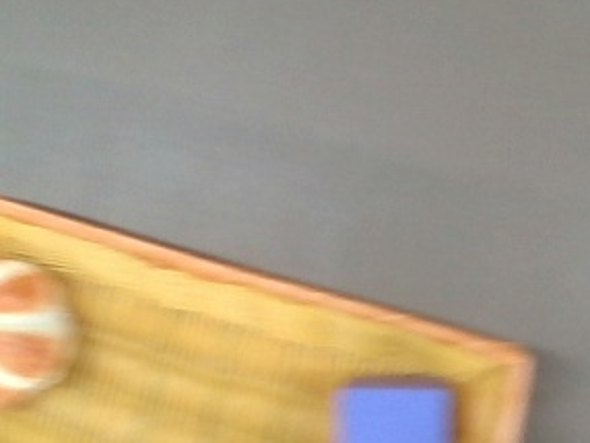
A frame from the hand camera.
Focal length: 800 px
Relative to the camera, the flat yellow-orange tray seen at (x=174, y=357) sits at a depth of 54.1 cm.
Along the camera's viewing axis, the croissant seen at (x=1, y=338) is 51.2 cm out.
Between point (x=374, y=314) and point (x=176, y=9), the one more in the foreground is point (x=374, y=314).
